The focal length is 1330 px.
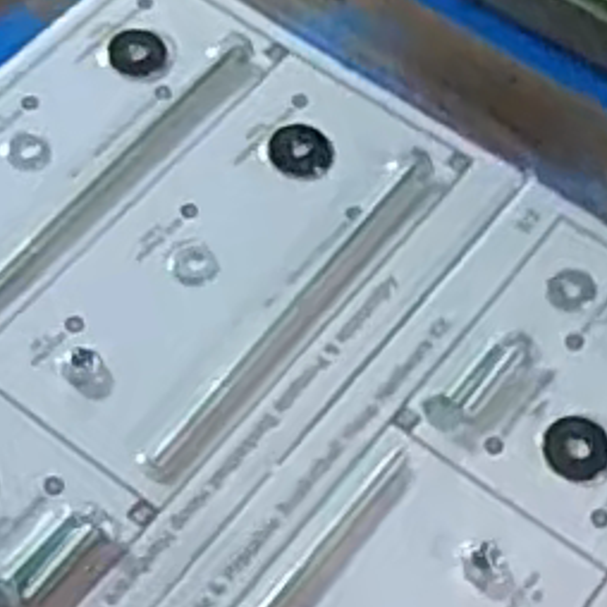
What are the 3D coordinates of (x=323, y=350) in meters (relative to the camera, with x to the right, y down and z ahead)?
(0.009, 0.022, 0.616)

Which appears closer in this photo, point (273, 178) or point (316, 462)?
point (316, 462)

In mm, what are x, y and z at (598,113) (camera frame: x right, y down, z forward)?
(158, -101, 732)

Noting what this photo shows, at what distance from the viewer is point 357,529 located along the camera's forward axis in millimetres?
570

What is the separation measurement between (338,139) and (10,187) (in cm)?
16.5

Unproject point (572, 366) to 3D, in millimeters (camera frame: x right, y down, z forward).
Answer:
(124, 30, 621)

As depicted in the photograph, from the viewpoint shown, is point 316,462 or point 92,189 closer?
point 316,462

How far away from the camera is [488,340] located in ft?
2.045

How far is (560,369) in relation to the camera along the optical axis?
0.621 m

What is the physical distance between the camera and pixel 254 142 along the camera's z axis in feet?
2.241

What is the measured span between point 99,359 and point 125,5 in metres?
0.216

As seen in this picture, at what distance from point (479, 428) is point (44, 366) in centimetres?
19.9

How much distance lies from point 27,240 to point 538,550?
0.278 metres

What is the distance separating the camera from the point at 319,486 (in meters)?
0.580

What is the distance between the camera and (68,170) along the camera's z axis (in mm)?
662

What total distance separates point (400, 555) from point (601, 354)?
0.141m

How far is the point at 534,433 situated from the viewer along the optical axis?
60.3 centimetres

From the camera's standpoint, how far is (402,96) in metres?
0.704

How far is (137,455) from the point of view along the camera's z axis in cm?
58.0
